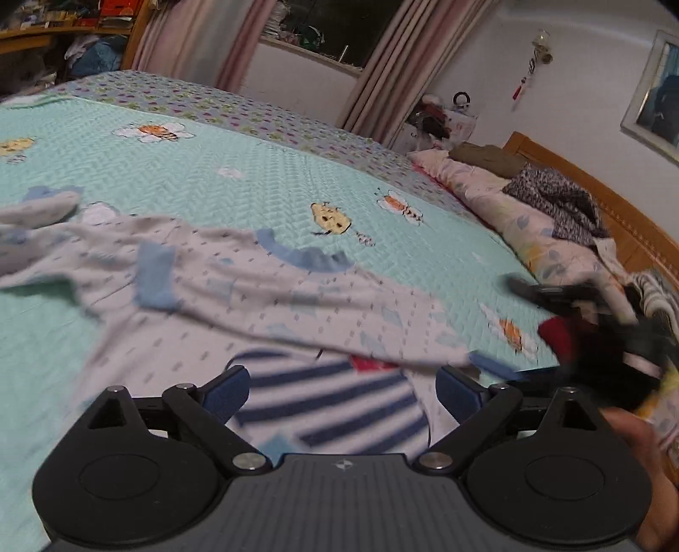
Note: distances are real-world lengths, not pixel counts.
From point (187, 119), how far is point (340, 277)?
64.6cm

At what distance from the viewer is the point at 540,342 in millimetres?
517

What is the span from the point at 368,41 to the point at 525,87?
1268mm

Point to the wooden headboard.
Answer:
[628, 225]

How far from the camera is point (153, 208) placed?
1.022 feet

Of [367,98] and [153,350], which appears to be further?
[367,98]

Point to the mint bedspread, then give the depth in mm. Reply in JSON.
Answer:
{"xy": [212, 170], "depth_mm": 456}

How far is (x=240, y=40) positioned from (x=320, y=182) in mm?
1848

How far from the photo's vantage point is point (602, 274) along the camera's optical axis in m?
0.706

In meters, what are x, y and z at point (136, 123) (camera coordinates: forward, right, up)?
(0.486, -0.433, 0.355)

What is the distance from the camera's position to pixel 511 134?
1756 mm

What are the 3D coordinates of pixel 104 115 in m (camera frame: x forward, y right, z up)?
(0.455, -0.520, 0.387)

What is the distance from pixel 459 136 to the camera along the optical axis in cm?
212.5

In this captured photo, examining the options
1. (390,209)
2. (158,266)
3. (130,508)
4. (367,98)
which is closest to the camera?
(130,508)

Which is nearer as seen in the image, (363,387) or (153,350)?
(153,350)

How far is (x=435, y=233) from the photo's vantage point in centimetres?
71.2

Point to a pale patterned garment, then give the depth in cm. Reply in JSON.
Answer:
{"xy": [238, 297], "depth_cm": 26.4}

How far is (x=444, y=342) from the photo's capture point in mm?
360

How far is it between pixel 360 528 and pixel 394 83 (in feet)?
8.355

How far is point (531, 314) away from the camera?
60.8 centimetres
